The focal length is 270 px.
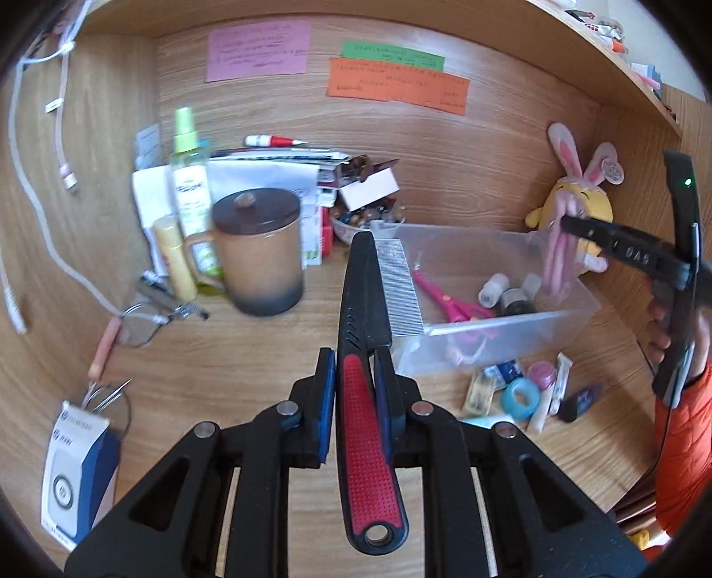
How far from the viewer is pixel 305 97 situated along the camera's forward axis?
308 millimetres

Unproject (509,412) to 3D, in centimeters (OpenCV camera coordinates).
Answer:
(14.2, 11.6, 20.2)

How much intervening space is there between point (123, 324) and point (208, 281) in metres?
0.131

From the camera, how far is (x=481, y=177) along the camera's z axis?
0.411 metres

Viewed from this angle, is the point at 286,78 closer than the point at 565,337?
No

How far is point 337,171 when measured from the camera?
32.0cm

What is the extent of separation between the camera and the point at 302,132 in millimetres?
343

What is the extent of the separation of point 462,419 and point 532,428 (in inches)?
2.90

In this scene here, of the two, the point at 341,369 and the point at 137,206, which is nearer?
the point at 341,369

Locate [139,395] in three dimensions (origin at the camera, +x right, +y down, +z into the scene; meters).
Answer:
(-0.206, 0.103, 0.184)

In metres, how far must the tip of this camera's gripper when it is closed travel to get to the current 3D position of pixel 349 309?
0.025

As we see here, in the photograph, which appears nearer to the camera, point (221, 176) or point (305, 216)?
point (221, 176)

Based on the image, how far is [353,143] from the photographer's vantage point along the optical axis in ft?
1.191

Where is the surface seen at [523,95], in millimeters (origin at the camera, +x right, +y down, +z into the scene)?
(282, -321, 306)

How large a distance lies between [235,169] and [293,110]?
0.158 meters

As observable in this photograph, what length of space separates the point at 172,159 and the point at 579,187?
1.873 ft

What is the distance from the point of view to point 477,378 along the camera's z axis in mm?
226

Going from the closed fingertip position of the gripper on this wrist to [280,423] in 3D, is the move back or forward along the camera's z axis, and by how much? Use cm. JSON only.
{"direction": "back", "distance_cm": 5.9}

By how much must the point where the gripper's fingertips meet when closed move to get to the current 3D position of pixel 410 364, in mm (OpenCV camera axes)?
(45, 30, 86)

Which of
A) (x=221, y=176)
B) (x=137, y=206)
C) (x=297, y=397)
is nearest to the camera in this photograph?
(x=297, y=397)

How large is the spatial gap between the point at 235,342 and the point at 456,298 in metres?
0.263

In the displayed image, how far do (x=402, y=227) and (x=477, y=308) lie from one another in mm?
129

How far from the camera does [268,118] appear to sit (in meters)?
0.320

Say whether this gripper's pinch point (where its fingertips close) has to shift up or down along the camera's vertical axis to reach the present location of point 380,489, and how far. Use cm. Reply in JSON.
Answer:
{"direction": "down", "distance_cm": 2.6}

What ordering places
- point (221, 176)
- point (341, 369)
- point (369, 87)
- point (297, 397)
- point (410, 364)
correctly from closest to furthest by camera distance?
1. point (297, 397)
2. point (341, 369)
3. point (410, 364)
4. point (221, 176)
5. point (369, 87)

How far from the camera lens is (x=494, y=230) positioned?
12.85 inches

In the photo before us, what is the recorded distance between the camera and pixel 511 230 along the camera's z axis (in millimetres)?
485
